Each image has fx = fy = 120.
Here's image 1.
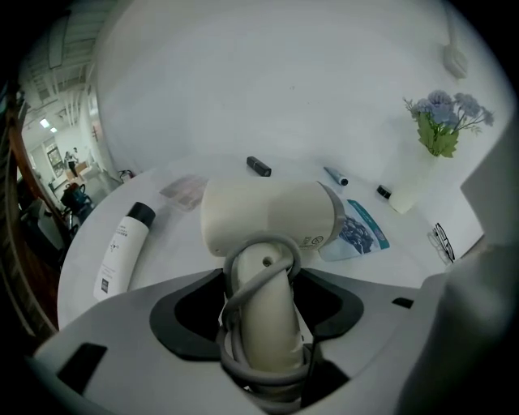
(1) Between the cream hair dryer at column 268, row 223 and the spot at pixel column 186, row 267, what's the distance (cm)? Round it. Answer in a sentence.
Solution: The distance from the cream hair dryer at column 268, row 223 to the spot at pixel column 186, row 267 is 10 centimetres.
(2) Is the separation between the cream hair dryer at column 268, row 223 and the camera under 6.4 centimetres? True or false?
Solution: False.
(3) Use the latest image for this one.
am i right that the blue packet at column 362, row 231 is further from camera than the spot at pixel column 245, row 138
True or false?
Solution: False.
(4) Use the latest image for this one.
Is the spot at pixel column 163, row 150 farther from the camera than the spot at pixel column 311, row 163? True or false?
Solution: True.
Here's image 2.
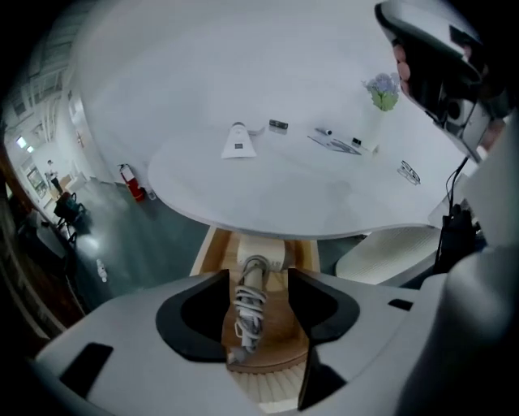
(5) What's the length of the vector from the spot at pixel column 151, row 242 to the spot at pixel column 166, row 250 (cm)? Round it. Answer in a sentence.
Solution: The real-world distance between the spot at pixel column 151, row 242 and the spot at pixel column 166, row 250 is approximately 19 centimetres.
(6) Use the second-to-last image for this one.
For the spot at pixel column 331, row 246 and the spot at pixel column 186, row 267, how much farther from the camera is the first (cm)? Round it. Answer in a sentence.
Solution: The camera's distance to the spot at pixel column 331, row 246 is greater than its distance to the spot at pixel column 186, row 267 by 3 centimetres.
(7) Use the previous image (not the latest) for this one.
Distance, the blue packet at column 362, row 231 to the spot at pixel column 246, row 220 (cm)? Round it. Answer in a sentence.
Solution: The blue packet at column 362, row 231 and the spot at pixel column 246, row 220 sit about 19 centimetres from each other.
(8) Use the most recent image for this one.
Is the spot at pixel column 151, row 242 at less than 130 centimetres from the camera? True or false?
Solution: True.
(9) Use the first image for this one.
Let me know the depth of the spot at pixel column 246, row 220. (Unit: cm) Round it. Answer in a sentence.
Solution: The camera's distance to the spot at pixel column 246, row 220 comes out to 8 centimetres.
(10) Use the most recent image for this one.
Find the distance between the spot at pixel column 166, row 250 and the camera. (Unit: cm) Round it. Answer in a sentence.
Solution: Seen from the camera, the spot at pixel column 166, row 250 lies at a depth of 80 centimetres.
